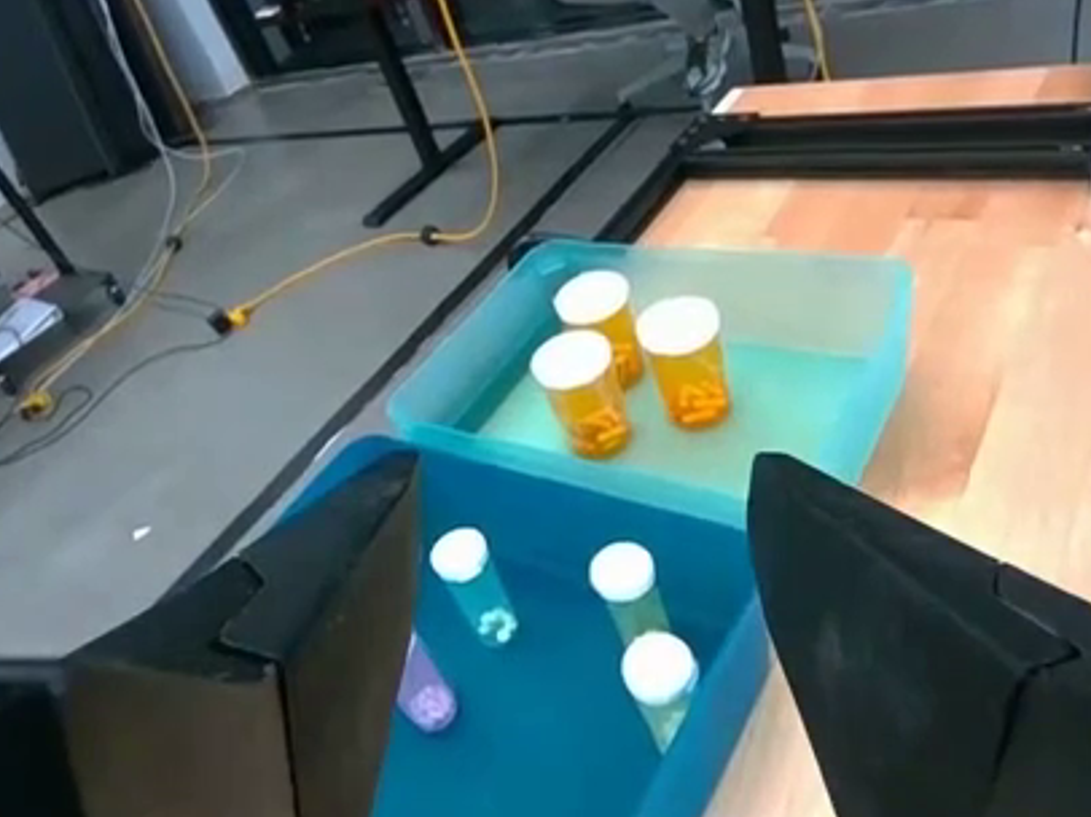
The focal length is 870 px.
Input: Looking at the picture, what's the actual width of the white cap @ (662, 670) (cm)? Use a full sentence.
Output: The breadth of the white cap @ (662, 670) is about 2.8 cm.
Input: Tell me the distance between the teal bin @ (815, 307) and the white cap @ (662, 670). [cm] Reply in plain English.
Output: Straight-line distance, the teal bin @ (815, 307) to the white cap @ (662, 670): 26.4 cm.
Input: depth of the white cap @ (662, 670)
[cm] Use a full sentence.
Output: Seen from the camera, the white cap @ (662, 670) lies at a depth of 32.8 cm.
Input: Find the depth of the teal bin @ (815, 307). [cm] Use a full sentence.
Output: From the lens, the teal bin @ (815, 307) is about 51.0 cm away.
